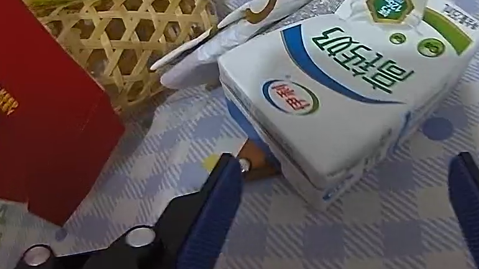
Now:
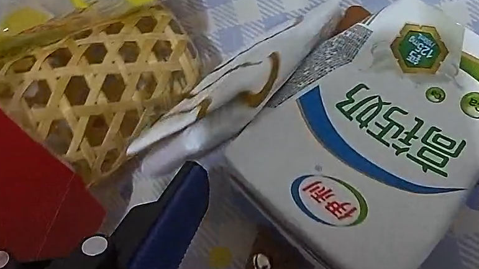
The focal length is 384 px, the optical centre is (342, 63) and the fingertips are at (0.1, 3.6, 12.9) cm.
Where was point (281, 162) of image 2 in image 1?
[258, 67]
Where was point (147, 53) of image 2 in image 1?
[174, 7]
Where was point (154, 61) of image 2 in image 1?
[180, 13]
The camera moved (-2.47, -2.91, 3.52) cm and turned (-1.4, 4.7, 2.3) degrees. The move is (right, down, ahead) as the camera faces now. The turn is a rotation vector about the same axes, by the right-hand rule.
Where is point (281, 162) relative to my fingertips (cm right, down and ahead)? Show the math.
Match in image 1: (258, 67)
Lens distortion: small
With the camera's turn undone = (258, 67) rotated by (1.4, -4.7, -2.3) degrees = (224, 62)
Parallax in y = 62 - 162 = -100 px
Pixels from centre = 62 - 63 = -1 px
Depth = (focal length × move down - pixels from centre × move ahead) / parallax = (384 × (-2.91) - (-1) × 3.52) / (-100) = (-1117.44 - (-3.52)) / (-100) = -1113.92 / (-100) = 11.1 cm
Right of the camera ≈ -1.9 cm
Down from the camera ≈ 3.0 cm
Offset = (right, down, depth) - fingertips = (-1.9, 3.0, 11.1) - (0.1, 3.6, 12.9) = (-2.0, -0.6, -1.8) cm
Is that point where the fingertips would close? maybe
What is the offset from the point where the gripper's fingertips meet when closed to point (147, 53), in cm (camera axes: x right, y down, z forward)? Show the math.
Match in image 1: (174, 7)
Lens distortion: too large to triangulate
Estimated depth ≈ 16.4 cm
Right of the camera ≈ -9.2 cm
Down from the camera ≈ -0.5 cm
Offset = (right, down, depth) - fingertips = (-9.2, -0.5, 16.4) - (0.1, 3.6, 12.9) = (-9.3, -4.1, 3.5) cm
Is that point where the fingertips would close? no
